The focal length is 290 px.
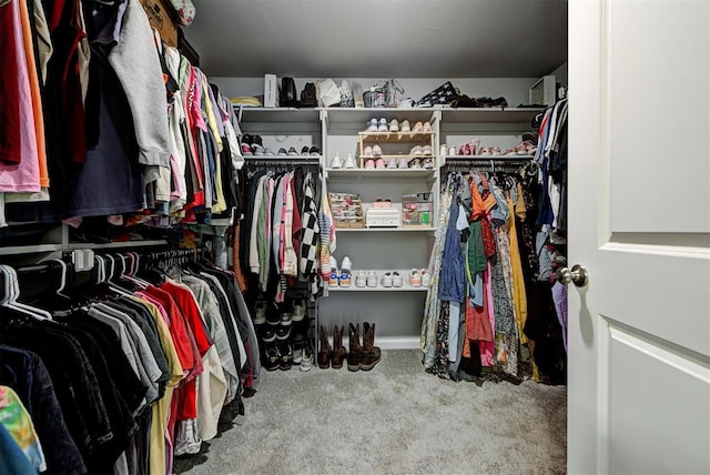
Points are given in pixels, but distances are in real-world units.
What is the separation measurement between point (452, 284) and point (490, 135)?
1.34 m

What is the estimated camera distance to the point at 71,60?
2.52ft

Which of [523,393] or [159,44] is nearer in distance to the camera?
[159,44]

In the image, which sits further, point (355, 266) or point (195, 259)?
point (355, 266)

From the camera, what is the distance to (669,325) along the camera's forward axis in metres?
0.53

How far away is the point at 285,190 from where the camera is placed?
196cm

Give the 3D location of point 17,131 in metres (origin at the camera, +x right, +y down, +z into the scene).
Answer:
(-0.71, -0.22, 0.62)

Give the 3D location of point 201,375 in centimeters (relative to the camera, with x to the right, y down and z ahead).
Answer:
(-64, 58, 122)

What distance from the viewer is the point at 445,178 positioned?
7.24ft

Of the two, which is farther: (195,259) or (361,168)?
(361,168)

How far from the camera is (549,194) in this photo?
62.4 inches

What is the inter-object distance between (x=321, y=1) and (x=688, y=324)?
6.67 feet

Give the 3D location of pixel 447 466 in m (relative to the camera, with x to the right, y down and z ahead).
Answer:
(0.40, 0.99, 1.27)

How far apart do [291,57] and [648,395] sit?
2.50 m

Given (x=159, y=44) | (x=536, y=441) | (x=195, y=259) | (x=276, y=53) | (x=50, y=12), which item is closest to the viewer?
(x=50, y=12)

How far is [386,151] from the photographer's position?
2443mm

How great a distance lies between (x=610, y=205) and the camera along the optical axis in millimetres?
663

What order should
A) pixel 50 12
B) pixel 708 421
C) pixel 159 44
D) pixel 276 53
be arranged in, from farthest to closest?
1. pixel 276 53
2. pixel 159 44
3. pixel 50 12
4. pixel 708 421

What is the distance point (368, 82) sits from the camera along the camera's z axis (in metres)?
2.44

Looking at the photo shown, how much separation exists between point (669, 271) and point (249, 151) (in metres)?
2.12

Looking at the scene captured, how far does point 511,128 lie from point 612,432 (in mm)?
2351

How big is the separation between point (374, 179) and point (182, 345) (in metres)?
1.82

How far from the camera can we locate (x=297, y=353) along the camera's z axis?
85.9 inches
